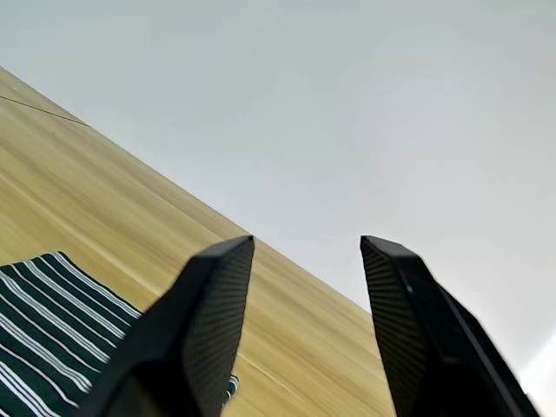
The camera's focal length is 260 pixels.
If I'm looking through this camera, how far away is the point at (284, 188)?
662 mm, roughly.
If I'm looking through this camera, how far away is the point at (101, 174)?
553 mm, roughly.
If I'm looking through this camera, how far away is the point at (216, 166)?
684 mm, roughly.
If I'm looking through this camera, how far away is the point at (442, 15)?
544 mm, roughly.
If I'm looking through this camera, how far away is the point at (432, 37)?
555 mm, roughly.
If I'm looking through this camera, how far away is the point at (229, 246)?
82 mm, roughly.
